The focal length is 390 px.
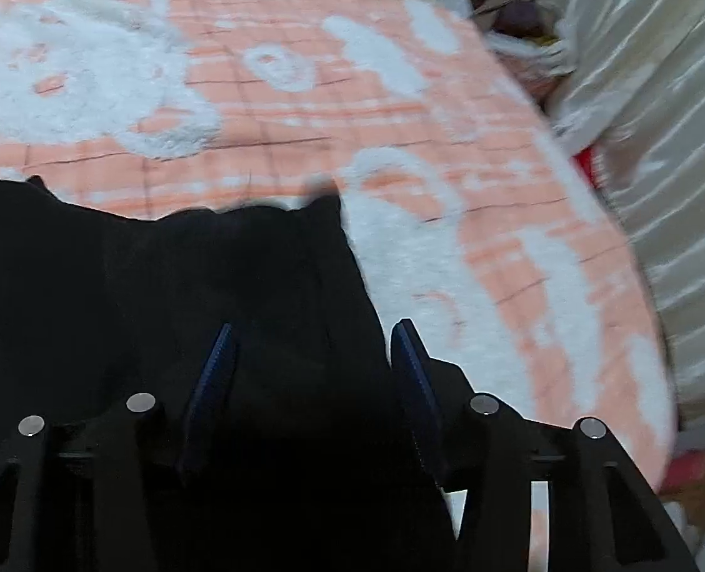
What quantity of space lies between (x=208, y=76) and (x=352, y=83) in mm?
128

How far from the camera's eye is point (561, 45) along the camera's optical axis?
1.056 meters

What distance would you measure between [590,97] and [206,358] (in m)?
1.478

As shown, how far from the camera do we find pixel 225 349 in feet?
0.346

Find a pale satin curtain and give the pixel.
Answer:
(687,88)

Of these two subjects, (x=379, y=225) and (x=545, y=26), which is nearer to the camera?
(x=379, y=225)

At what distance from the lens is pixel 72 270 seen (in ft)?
0.457

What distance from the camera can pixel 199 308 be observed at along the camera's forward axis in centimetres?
16.3

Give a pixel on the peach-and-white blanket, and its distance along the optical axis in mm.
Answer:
(248,88), 253 mm

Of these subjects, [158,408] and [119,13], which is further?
[119,13]

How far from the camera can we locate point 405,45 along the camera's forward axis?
38.6cm

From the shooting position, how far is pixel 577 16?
3.608ft

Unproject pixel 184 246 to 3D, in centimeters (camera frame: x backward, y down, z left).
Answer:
(-17.1, -1.8, 8.0)

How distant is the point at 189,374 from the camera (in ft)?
0.290

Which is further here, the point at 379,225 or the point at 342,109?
the point at 342,109

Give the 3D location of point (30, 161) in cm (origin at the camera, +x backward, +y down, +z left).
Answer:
(-16.1, -6.9, 19.1)

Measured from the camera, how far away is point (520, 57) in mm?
1075

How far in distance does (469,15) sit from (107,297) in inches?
56.28

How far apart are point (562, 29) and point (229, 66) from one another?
4.804 feet

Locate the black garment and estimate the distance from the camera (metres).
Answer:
(92, 308), 0.140 metres
